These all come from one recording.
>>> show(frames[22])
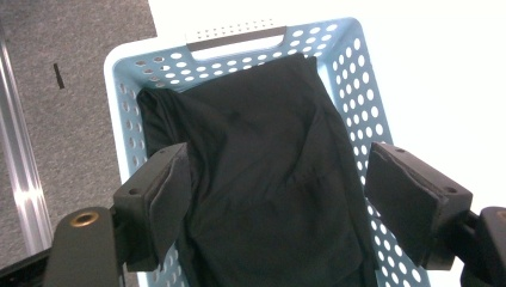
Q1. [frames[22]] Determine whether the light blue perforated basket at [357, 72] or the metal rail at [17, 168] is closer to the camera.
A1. light blue perforated basket

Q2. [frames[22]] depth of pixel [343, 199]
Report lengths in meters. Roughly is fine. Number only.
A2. 0.25

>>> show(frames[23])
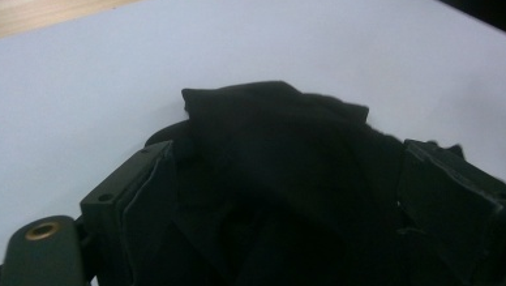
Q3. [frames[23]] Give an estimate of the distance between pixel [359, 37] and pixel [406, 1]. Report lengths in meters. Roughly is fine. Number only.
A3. 0.15

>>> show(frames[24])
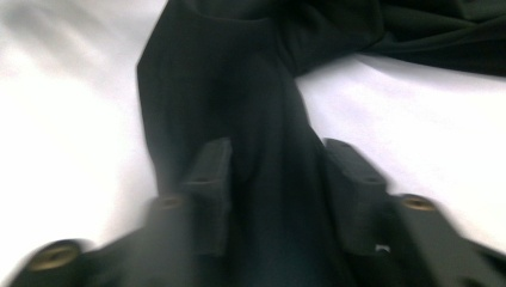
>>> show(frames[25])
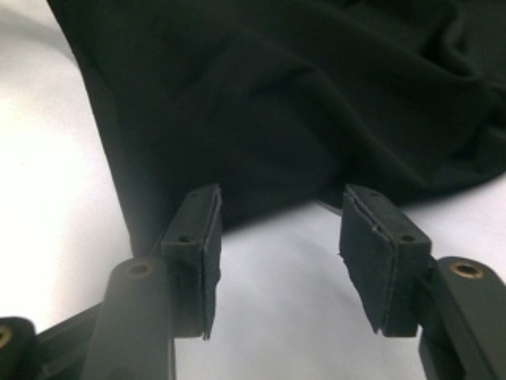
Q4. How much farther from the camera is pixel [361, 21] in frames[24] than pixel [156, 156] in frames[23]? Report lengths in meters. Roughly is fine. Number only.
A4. 0.05

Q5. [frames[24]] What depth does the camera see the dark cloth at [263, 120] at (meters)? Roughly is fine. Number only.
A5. 0.11

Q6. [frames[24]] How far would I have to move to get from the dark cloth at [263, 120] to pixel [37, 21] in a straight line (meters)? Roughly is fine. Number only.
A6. 0.18

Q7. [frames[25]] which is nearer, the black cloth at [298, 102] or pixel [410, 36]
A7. black cloth at [298, 102]

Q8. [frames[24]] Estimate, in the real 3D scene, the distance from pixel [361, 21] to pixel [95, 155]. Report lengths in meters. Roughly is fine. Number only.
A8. 0.15

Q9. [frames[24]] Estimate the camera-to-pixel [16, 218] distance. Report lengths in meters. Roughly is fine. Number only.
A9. 0.11

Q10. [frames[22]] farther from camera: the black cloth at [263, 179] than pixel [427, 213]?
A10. Yes

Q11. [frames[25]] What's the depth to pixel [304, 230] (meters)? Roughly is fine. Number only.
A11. 0.11

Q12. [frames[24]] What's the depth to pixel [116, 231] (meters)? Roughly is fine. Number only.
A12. 0.10

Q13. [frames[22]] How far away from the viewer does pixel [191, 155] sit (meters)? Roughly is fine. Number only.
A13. 0.25

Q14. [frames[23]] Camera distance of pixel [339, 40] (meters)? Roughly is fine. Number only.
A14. 0.31

